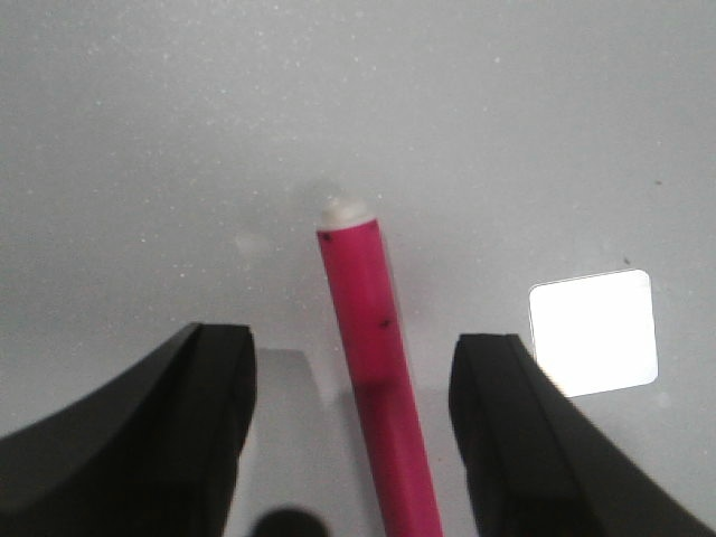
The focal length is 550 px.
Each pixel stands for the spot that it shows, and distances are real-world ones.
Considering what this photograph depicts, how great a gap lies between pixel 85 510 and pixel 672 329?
143 millimetres

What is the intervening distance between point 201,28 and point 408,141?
0.193ft

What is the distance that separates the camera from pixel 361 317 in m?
0.133

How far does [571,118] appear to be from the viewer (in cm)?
14.1

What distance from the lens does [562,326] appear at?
0.484 ft

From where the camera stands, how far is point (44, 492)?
0.061 metres

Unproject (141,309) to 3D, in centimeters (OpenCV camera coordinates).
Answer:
(-5.8, 1.7, 14.6)

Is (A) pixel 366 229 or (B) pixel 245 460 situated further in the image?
(B) pixel 245 460

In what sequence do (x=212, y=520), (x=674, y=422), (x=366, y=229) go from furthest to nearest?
1. (x=674, y=422)
2. (x=366, y=229)
3. (x=212, y=520)

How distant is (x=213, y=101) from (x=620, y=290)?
117 millimetres

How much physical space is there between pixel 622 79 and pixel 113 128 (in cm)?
12.9

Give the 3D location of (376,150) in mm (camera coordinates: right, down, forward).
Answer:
(5, -24, 141)

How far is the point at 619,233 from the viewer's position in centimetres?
14.5

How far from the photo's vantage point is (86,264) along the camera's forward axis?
0.144 metres

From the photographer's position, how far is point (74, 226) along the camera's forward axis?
0.470 feet

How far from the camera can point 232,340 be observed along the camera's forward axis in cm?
10.8

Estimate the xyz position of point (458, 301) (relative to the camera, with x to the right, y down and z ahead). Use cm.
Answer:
(2.7, 1.5, 14.7)

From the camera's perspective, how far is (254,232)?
0.471 feet

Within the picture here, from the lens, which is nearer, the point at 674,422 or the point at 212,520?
the point at 212,520

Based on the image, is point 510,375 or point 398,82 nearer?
point 510,375

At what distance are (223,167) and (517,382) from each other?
0.089 m

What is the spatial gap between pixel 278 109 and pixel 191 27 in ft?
0.094

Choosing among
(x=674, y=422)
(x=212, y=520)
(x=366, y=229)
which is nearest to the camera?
(x=212, y=520)
